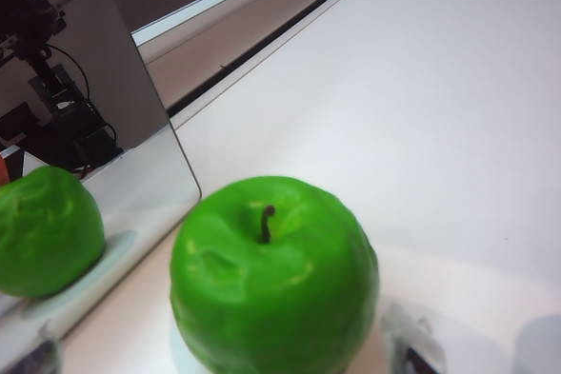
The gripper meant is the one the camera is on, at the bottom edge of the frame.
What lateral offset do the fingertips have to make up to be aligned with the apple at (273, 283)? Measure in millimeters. right by 12
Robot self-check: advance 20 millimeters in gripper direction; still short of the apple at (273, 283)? yep
